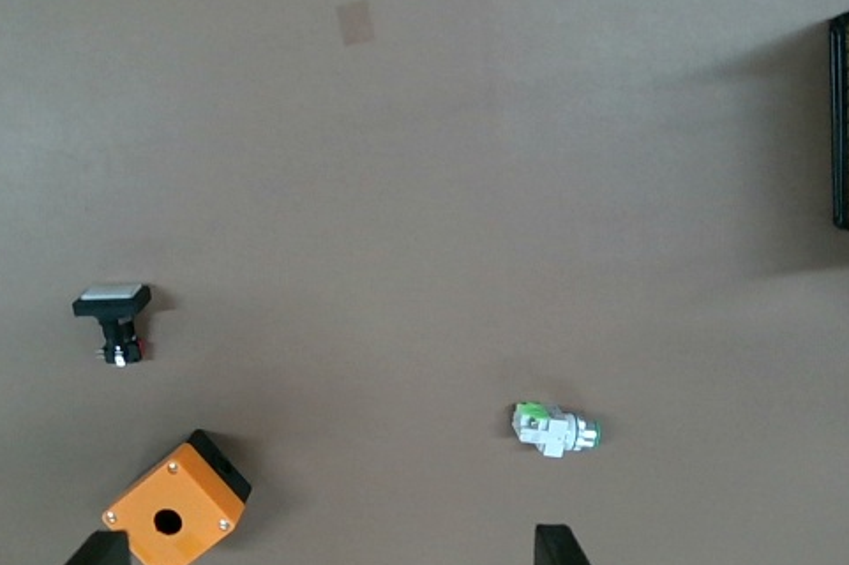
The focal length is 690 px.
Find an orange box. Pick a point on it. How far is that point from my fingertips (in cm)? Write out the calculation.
Where the fingertips would meet: pixel (336, 543), depth ≈ 16.4 cm
Orange box: pixel (184, 505), depth ≈ 51.0 cm
Ahead = object depth - fingertip depth = 51.0 - 16.4 = 34.6 cm
Right of the fingertips ≈ -13.6 cm
Down from the fingertips ≈ 10.3 cm
Straight-line distance = √(ahead² + right² + down²) = √(34.6² + (-13.6)² + 10.3²) = 38.6 cm
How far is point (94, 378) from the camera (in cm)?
55.9
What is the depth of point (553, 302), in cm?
53.7
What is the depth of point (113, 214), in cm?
53.4
